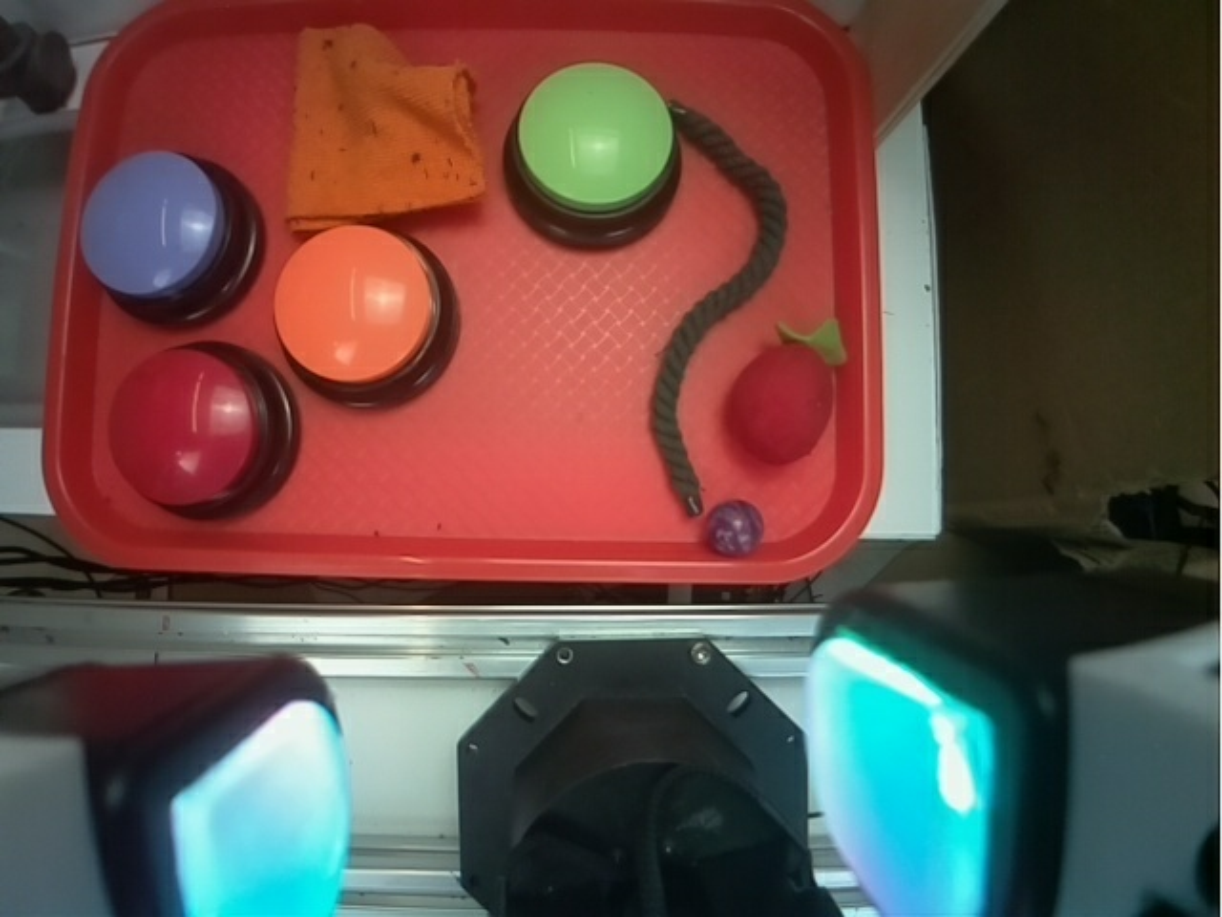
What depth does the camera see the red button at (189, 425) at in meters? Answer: 0.26
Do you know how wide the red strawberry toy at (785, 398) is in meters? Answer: 0.04
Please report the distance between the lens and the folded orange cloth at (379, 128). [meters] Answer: 0.27
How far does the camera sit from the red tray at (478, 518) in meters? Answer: 0.29
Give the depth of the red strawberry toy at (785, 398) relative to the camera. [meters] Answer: 0.27
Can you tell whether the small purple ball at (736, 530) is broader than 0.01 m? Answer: Yes.
